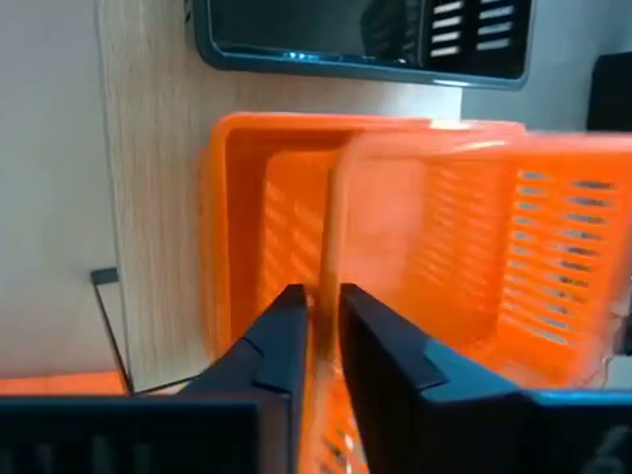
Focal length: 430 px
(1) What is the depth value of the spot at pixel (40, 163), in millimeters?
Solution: ~267 millimeters.
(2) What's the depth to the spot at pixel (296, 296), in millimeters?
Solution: ~95 millimeters.
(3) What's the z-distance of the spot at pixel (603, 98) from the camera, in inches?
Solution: ~85.9 inches.
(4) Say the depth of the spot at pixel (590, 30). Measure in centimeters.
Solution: ~209.2 centimeters.
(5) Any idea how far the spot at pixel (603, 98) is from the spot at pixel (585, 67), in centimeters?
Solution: ~18.4 centimeters.
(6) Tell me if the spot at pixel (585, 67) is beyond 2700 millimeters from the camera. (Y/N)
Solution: N.
